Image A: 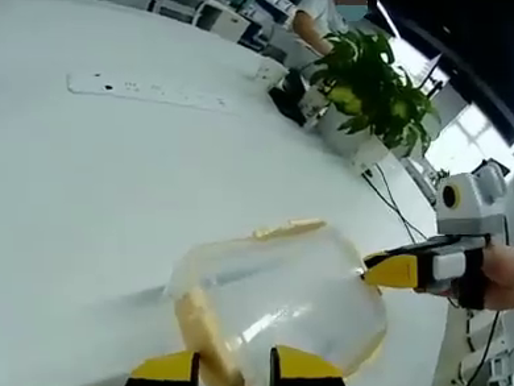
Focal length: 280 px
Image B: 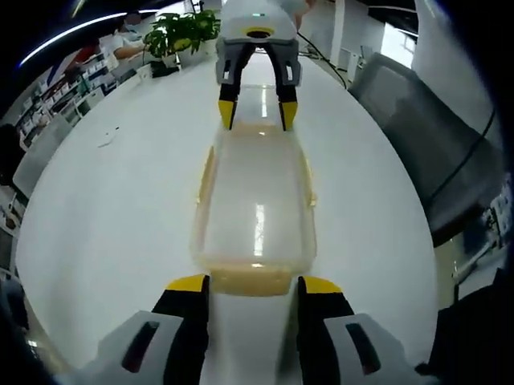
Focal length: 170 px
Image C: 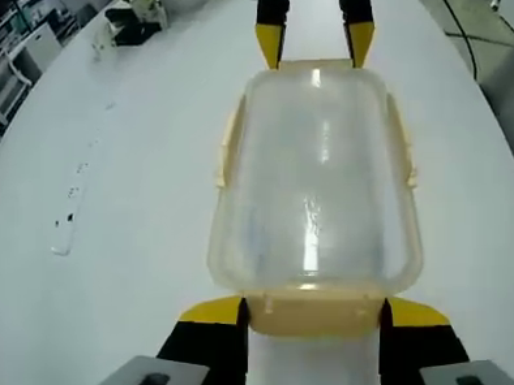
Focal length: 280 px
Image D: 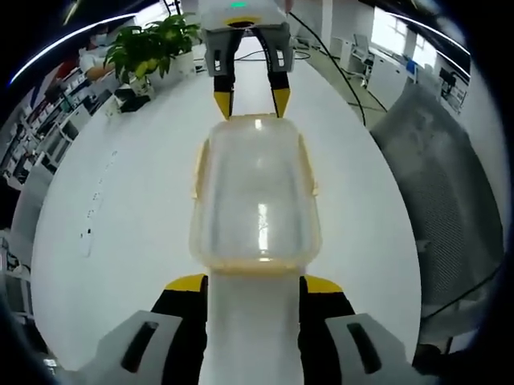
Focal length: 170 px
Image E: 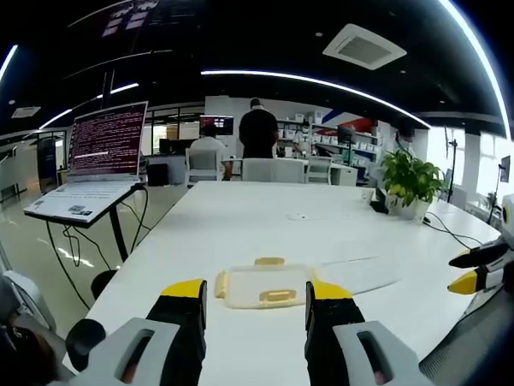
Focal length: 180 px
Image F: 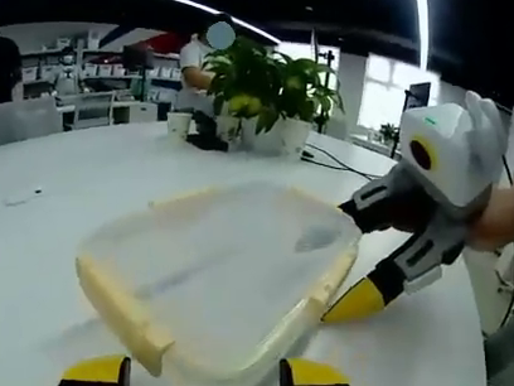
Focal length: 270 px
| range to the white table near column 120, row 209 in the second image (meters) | 0.17 |
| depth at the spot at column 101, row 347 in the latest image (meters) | 0.12 |
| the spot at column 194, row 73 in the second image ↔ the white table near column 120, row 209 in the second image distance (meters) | 0.53 |
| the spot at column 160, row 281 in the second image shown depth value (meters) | 0.13 |
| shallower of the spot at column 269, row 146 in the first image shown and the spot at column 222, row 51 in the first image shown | spot at column 269, row 146 in the first image shown |
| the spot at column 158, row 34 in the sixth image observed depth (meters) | 5.01 |
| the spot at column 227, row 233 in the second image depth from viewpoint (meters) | 0.15 |
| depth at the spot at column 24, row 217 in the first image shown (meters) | 0.15 |
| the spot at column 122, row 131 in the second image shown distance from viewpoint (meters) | 0.27 |
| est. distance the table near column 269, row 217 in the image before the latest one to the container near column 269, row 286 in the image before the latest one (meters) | 0.35 |
